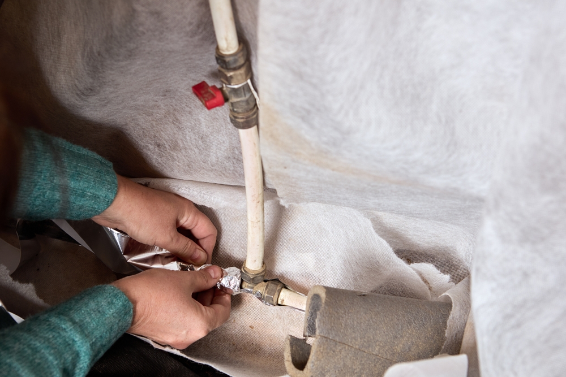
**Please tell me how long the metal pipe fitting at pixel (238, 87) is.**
Around 7.5 centimetres.

